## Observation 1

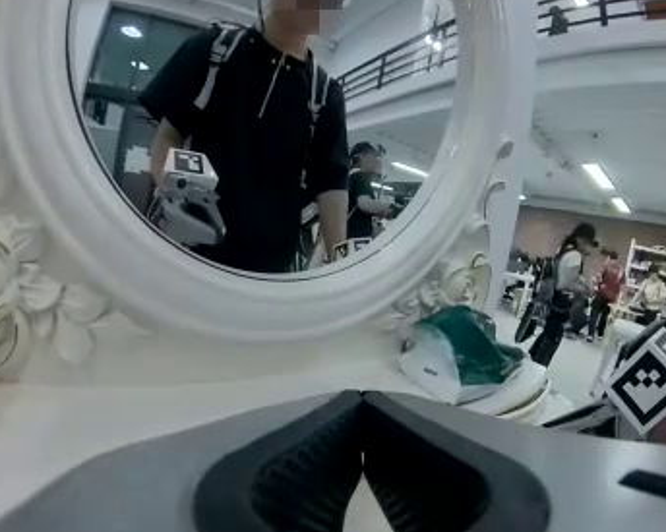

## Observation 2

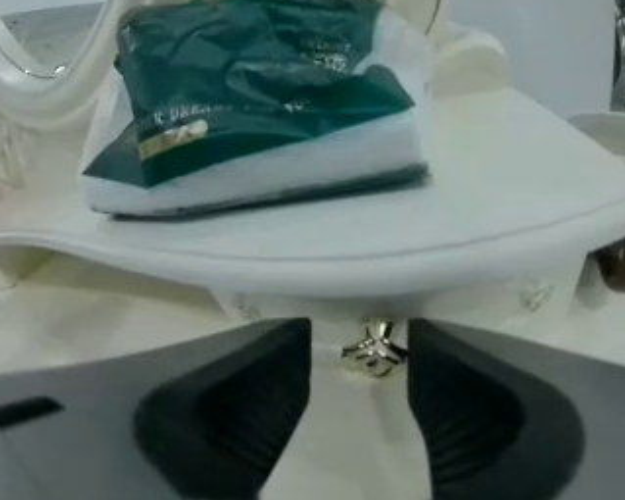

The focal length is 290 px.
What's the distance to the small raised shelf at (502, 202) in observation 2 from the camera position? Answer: Around 76 mm.
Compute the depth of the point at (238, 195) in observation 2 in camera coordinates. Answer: It's about 98 mm away.
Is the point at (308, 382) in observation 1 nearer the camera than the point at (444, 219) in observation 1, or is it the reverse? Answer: It's the point at (308, 382) in observation 1.
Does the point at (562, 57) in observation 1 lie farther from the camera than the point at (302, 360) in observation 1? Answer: Yep.
